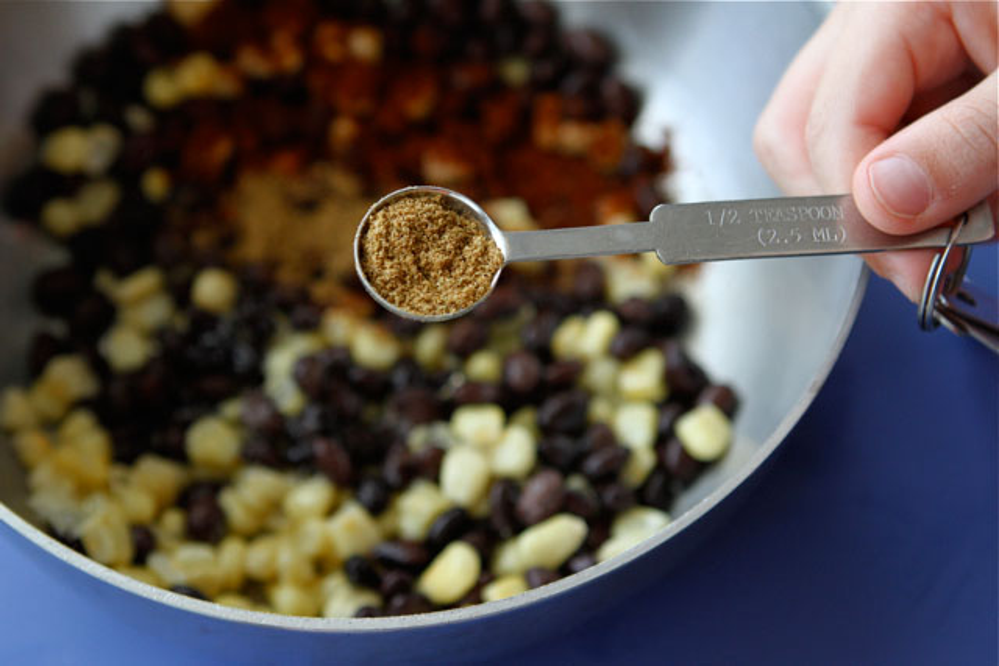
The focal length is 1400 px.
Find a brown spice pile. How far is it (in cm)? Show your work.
Location: (428, 256)
Edge pixels: (362, 236), (494, 276)
Apparent size = √((494 − 362)² + (276 − 236)²) = 138 px
Physical size ≈ 2.1 cm
Distance = focal length × physical size ÷ apparent size = 1400 × 2.1 ÷ 138 = 21.3 cm
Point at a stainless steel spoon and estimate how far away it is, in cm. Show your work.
Location: (696, 233)
Edge pixels: (355, 247), (991, 223)
Apparent size = √((991 − 355)² + (247 − 223)²) = 636 px
Physical size ≈ 9.3 cm
Distance = focal length × physical size ÷ apparent size = 1400 × 9.3 ÷ 636 = 20.5 cm
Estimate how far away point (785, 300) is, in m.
0.28
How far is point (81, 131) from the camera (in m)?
0.30
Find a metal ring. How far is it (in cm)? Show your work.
Location: (942, 279)
Edge pixels: (923, 329), (967, 212)
Apparent size = √((967 − 923)² + (329 − 212)²) = 125 px
Physical size ≈ 2.0 cm
Distance = focal length × physical size ÷ apparent size = 1400 × 2.0 ÷ 125 = 22.4 cm
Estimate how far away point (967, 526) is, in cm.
24.5
